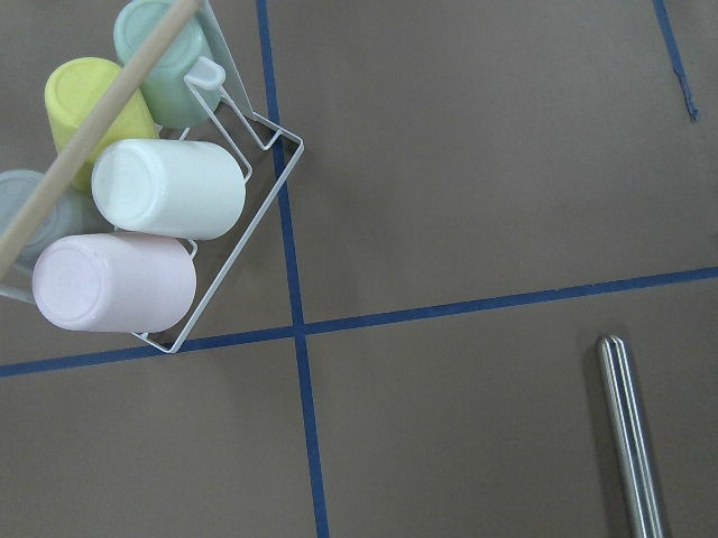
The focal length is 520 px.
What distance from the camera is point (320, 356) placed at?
459 mm

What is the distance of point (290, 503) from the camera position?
437 millimetres

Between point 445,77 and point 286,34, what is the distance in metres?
0.16

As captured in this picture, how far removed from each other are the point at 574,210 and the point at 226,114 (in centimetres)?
34.2

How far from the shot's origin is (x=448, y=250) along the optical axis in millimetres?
477

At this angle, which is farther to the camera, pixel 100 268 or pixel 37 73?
pixel 37 73

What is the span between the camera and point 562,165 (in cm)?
49.2

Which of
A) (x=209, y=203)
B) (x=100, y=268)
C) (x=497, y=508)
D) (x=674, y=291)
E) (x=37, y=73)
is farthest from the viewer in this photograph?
(x=37, y=73)

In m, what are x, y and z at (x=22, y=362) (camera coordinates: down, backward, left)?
(0.080, -0.459, 0.297)

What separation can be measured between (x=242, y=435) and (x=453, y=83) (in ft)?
1.25

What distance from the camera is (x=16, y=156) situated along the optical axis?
49.6 centimetres

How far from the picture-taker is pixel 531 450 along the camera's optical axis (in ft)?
1.46

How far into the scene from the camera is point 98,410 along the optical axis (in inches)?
17.76

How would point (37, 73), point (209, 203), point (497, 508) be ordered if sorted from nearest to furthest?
point (209, 203) → point (497, 508) → point (37, 73)

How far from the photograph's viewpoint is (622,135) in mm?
497

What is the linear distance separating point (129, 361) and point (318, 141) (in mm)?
263

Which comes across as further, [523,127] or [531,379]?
[523,127]

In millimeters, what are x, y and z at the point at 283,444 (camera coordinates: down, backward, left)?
(147, -445, 65)

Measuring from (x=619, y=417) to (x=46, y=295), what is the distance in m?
0.44

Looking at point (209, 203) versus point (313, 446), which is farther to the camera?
point (313, 446)

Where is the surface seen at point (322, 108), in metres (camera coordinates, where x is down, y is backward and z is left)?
(-0.158, -0.504, 0.036)

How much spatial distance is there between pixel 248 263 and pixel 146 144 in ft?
0.56

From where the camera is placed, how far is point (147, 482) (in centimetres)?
44.0
